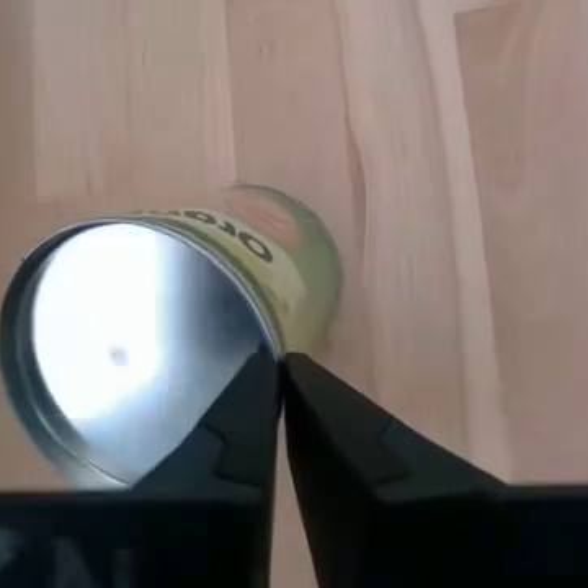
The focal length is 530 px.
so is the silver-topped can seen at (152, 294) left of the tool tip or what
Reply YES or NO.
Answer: YES
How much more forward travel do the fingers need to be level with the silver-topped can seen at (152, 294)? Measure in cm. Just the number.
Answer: 1.2
